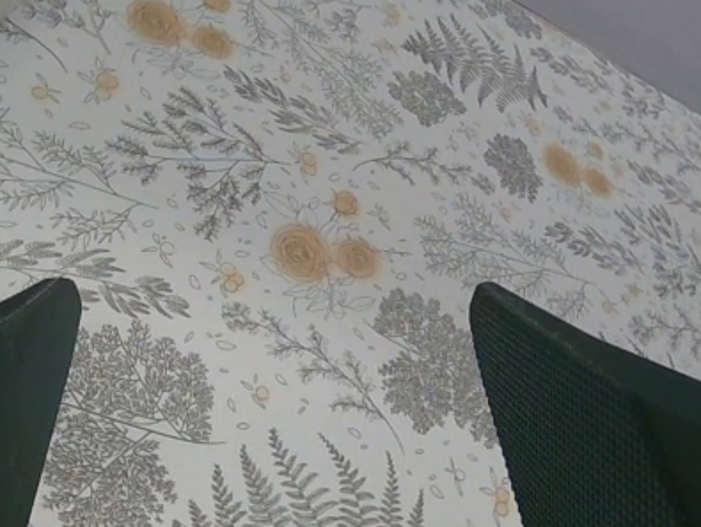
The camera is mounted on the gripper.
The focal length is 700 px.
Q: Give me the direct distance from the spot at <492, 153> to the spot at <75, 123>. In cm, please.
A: Roughly 32.7 cm
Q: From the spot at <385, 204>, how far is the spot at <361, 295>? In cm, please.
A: Roughly 7.6 cm
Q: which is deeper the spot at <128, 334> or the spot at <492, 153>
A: The spot at <492, 153>
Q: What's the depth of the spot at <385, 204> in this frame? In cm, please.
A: Roughly 48.0 cm
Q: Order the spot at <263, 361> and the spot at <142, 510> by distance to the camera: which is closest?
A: The spot at <142, 510>
